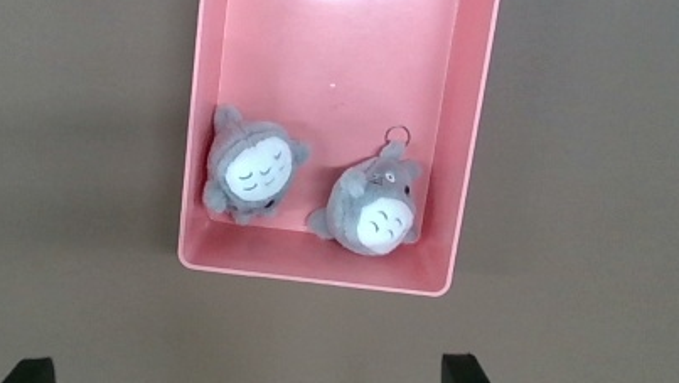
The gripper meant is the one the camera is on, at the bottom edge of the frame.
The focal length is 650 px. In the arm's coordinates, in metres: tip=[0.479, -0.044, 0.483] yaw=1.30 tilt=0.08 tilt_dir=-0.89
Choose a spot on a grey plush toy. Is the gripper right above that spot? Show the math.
Grey plush toy: at (251, 164)
Spot straight below the gripper: (298, 100)
Offset right in the picture: about -0.040 m
Offset up in the picture: about -0.049 m
Picture right, in the arm's axes = (cos(yaw), sin(yaw)) = (cos(1.30), sin(1.30)) = (0.267, 0.964)
Picture up, in the arm's axes = (-sin(yaw), cos(yaw)) = (-0.964, 0.267)
Move = offset right * picture right + offset up * picture up = -0.040 * (0.267, 0.964) + (-0.049) * (-0.964, 0.267) = (0.037, -0.052) m
New position = tip + move = (0.479, -0.044) + (0.037, -0.052) = (0.516, -0.096) m
Length of the move = sqrt(0.037^2 + (-0.052)^2) = 0.064 m
Lined up (within 0.02 m)? 0.064 >= 0.02, so no
